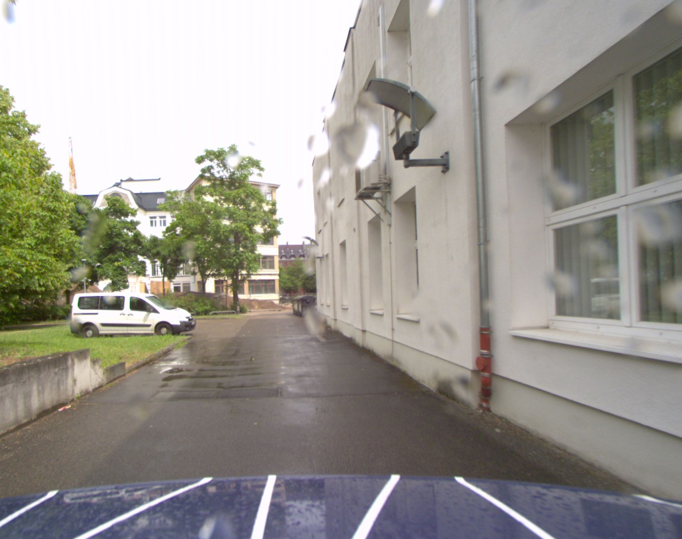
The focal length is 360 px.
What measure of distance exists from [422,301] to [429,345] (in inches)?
27.5

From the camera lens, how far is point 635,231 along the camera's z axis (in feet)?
11.5

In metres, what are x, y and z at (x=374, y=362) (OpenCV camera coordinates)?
(0.70, 2.23, 8.82)

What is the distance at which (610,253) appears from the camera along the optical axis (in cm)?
409

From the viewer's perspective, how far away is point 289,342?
12800 mm

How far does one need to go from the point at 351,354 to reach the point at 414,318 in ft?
10.0

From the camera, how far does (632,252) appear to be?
11.5ft

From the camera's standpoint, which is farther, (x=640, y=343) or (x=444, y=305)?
(x=444, y=305)

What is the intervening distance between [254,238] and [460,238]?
25454 millimetres

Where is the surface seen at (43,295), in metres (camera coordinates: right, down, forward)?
(-16.25, 1.34, 17.18)

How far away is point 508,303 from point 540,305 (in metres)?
0.33

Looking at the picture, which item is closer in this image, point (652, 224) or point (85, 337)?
point (652, 224)

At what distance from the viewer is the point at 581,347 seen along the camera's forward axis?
13.1 feet

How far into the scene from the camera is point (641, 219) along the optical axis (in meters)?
3.42

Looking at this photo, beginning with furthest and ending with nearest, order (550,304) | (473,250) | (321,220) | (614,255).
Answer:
(321,220) > (473,250) > (550,304) > (614,255)

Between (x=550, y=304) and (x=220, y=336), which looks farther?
(x=220, y=336)

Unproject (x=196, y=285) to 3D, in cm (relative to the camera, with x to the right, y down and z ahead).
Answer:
(-2534, 282, 5971)

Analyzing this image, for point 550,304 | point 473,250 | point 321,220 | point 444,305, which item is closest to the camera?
point 550,304

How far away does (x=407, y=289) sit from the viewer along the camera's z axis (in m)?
7.60

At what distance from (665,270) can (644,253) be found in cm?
29

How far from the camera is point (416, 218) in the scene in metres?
7.68

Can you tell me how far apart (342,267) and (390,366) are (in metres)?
6.09

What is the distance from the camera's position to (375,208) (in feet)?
29.1
